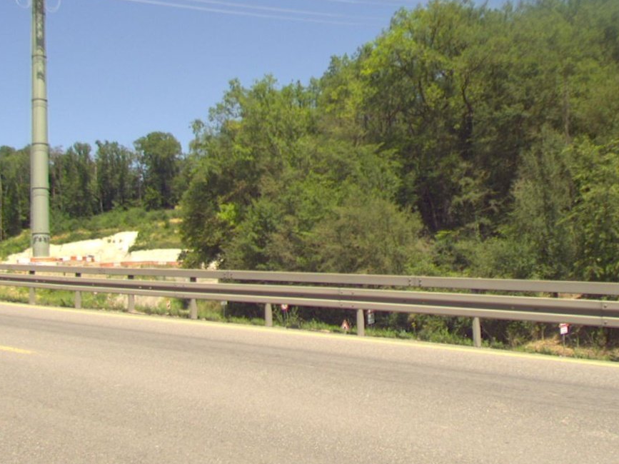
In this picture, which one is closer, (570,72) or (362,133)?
(570,72)

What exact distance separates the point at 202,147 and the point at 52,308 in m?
63.6

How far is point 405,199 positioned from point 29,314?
4990cm

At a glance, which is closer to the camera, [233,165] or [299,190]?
[299,190]

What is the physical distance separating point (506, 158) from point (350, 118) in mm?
20265

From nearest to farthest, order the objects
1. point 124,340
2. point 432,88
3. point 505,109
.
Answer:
point 124,340, point 505,109, point 432,88

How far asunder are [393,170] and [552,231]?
24480 mm

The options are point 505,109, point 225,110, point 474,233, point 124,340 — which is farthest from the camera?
point 225,110

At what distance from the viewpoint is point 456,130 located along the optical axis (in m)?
63.3

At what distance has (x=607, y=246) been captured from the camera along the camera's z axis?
140 feet

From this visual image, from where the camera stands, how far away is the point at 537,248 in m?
45.8

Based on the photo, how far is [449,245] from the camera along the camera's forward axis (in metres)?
54.3

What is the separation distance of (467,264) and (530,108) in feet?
42.0

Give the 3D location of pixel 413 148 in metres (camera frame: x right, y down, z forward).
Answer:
(10.93, -8.72, 76.31)

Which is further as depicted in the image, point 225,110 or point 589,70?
point 225,110

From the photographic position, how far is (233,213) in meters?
72.3

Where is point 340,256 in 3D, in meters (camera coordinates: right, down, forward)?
(2.11, 1.63, 48.70)

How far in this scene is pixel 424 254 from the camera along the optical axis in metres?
47.8

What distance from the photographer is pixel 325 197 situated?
53.9m

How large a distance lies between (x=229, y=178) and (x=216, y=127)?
570 cm

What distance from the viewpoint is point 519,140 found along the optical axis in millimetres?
53327

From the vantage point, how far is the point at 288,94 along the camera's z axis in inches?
2870

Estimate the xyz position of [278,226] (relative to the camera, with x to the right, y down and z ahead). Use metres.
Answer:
(-2.66, -0.46, 59.41)
